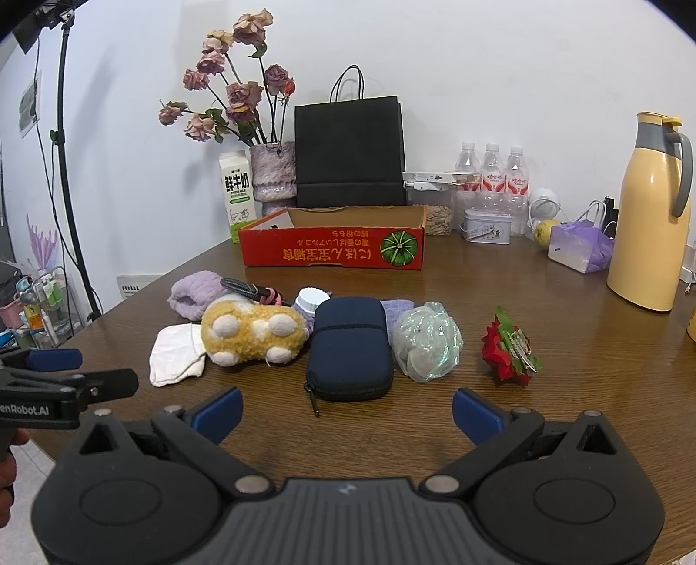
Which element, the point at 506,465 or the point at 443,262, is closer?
the point at 506,465

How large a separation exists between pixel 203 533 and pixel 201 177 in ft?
3.446

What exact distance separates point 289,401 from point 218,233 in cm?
85.0

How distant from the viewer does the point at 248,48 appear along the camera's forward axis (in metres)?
0.650

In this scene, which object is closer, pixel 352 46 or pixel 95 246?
pixel 352 46

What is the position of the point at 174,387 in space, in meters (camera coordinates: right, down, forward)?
(-0.168, 0.071, 0.271)

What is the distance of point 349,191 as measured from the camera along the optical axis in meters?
0.693

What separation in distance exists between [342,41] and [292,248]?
1.957ft

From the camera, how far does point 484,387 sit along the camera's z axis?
0.831 ft

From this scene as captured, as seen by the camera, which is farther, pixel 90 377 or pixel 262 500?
pixel 90 377

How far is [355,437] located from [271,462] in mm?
62

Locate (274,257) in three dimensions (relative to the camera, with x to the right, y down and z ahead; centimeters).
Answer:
(-13.2, -9.7, 54.9)

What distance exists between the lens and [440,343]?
0.252 m

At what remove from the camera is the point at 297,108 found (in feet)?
2.084

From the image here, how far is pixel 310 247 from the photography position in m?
0.525

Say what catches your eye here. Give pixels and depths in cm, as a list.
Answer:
- table (544, 391): 23.8 cm
- red box (333, 248): 51.8 cm

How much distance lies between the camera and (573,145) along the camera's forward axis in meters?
0.588

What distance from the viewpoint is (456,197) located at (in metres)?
0.681
